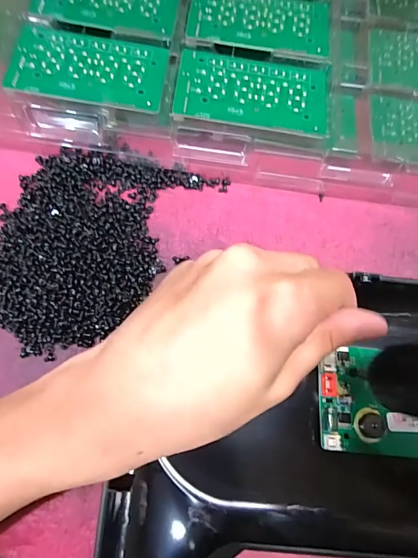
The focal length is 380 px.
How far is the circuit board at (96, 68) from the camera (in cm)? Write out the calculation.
Edges: (12, 55), (165, 82)
Real size ≈ 10.9 cm
Apparent size = √((165 - 12)² + (82 - 55)²) = 155 px
Depth = focal length · real size / apparent size = 380 · 10.9 / 155 = 26.7 cm
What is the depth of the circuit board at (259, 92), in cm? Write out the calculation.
Edges: (176, 81), (327, 104)
Real size ≈ 10.8 cm
Apparent size = √((327 - 176)² + (104 - 81)²) = 153 px
Depth = focal length · real size / apparent size = 380 · 10.8 / 153 = 26.8 cm
